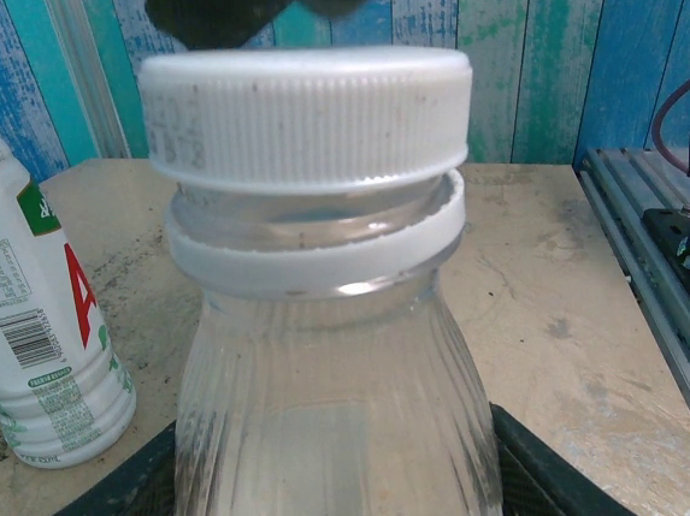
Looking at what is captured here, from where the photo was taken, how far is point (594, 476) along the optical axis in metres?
0.23

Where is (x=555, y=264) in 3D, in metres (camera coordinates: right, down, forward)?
(0.175, 0.005, 0.391)

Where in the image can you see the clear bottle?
(338, 425)

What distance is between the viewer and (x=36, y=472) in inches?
9.70

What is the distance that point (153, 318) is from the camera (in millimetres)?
361

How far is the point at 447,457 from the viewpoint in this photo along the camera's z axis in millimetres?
67

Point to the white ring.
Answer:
[314,262]

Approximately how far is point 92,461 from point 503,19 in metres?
0.61

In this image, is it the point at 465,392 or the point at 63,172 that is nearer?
the point at 465,392

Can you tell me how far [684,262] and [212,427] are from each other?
1.339 feet

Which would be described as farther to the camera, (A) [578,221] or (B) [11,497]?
(A) [578,221]

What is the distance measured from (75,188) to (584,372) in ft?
2.10

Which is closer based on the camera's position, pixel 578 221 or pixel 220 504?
pixel 220 504

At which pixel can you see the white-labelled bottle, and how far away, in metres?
(25, 328), 0.204 metres

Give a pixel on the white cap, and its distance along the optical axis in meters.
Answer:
[308,118], 0.049 meters

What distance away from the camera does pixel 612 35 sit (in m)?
0.56

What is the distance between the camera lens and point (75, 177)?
66.5 centimetres

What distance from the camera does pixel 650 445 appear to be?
0.24 m

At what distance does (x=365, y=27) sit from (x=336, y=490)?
0.64 m

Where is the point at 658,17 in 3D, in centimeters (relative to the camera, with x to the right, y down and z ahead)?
(35.7, -27.4, 54.0)

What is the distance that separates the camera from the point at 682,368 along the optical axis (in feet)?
0.99
